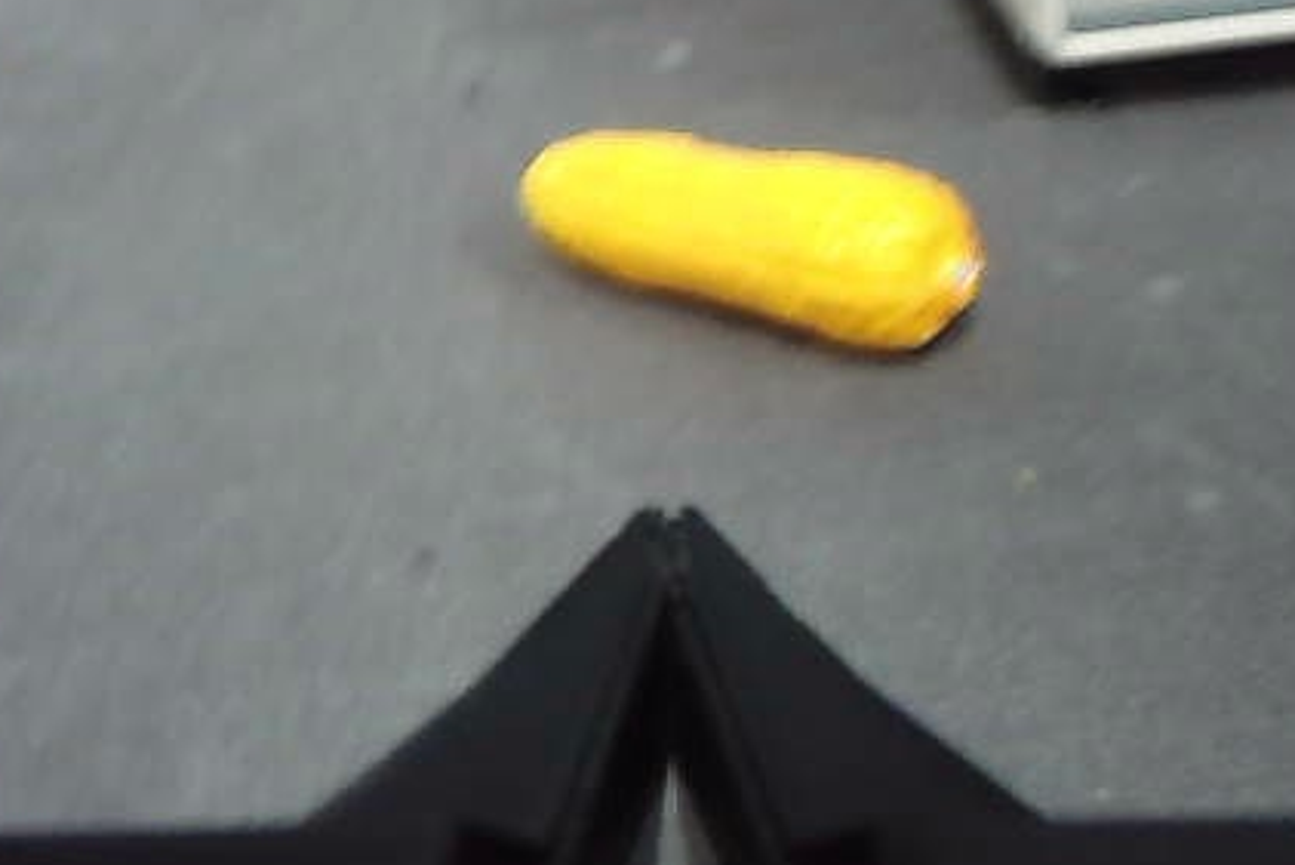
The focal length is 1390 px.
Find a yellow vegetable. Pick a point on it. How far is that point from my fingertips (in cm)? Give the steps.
Where the fingertips would meet: pixel (677, 609), depth ≈ 12.3 cm
Yellow vegetable: pixel (859, 253), depth ≈ 33.2 cm
Ahead = object depth − fingertip depth = 33.2 − 12.3 = 20.9 cm
Right of the fingertips ≈ 4.5 cm
Down from the fingertips ≈ -3.4 cm
Total distance = √(ahead² + right² + down²) = √(20.9² + 4.5² + (-3.4)²) = 21.6 cm
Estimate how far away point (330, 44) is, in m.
0.57
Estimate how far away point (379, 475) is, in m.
0.34
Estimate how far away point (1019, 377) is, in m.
0.34
